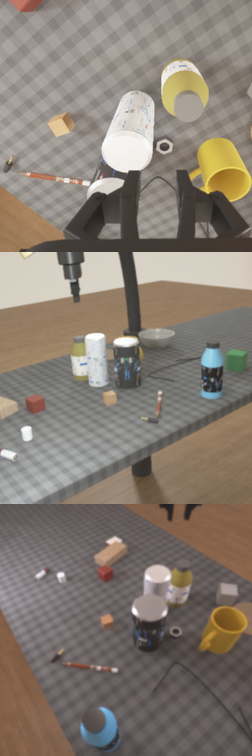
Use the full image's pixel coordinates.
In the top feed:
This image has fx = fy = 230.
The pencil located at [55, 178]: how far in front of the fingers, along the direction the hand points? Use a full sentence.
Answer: Looking down the gripper's axis, the fingertips are behind the pencil located at [55, 178] by 22 cm.
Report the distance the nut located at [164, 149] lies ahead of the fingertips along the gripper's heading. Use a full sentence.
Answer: The axial distance from the jaws to the nut located at [164, 149] is 22 cm.
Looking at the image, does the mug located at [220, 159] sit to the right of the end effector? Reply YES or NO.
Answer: YES
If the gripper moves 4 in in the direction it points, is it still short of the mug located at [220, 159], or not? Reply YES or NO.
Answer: YES
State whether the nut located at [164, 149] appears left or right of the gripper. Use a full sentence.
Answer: Horizontally, the nut located at [164, 149] is offset from the gripper to the right.
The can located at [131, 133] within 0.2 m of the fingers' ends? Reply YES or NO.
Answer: YES
